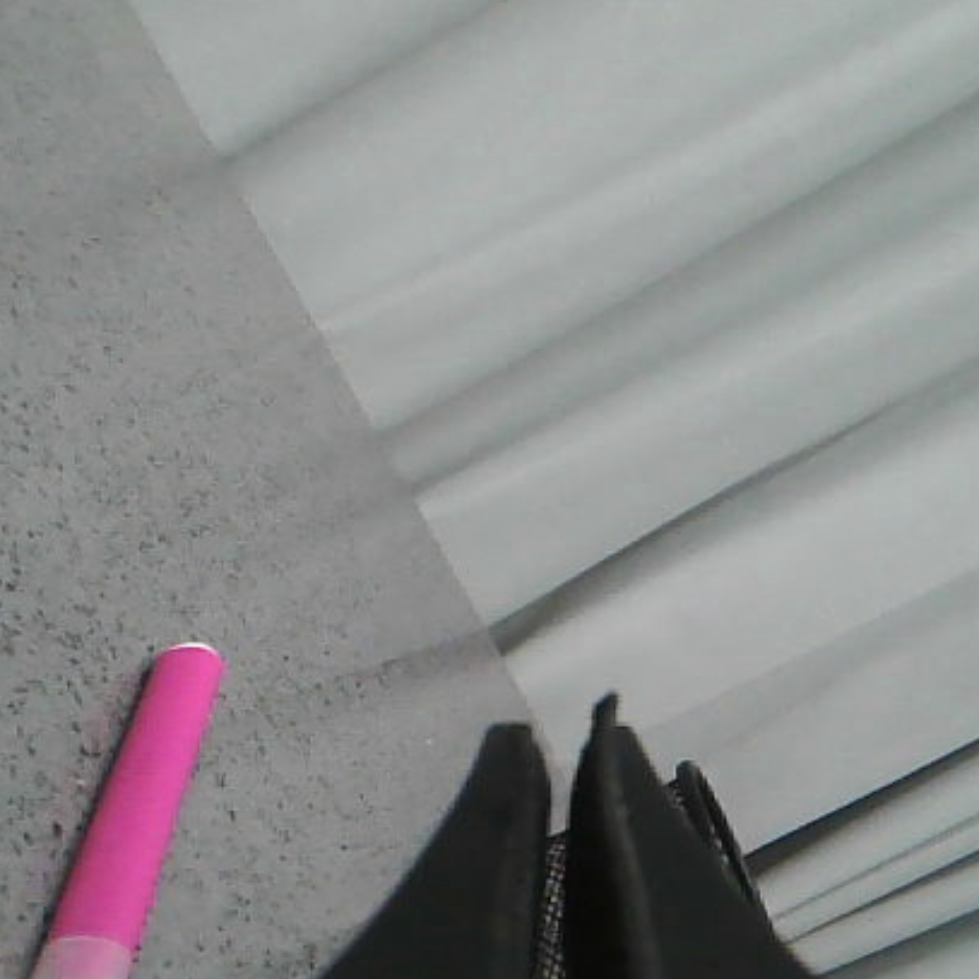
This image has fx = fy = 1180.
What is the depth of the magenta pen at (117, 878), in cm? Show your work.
True size: about 1.6 cm
Edges: (73, 863), (155, 892)
Size in pixels = sqrt((155 - 73)^2 + (892 - 863)^2) = 87 px
Depth = focal length * true size / size in pixels = 1180 * 1.6 / 87 = 21.7 cm
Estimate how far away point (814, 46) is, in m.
0.577
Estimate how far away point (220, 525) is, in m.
0.370
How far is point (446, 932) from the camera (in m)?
0.077
